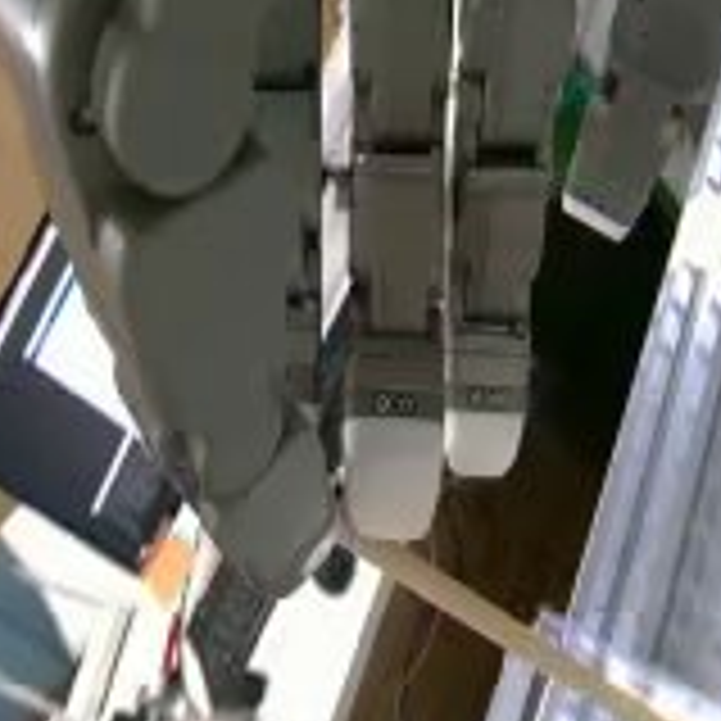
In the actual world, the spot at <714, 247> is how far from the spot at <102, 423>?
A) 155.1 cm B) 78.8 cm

B

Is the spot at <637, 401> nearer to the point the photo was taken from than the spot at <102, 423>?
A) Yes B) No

A

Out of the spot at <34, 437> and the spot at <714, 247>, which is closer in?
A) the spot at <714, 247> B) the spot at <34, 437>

A

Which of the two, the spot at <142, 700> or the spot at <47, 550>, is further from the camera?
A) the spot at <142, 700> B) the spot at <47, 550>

B

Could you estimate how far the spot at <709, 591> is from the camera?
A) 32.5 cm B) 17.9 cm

A

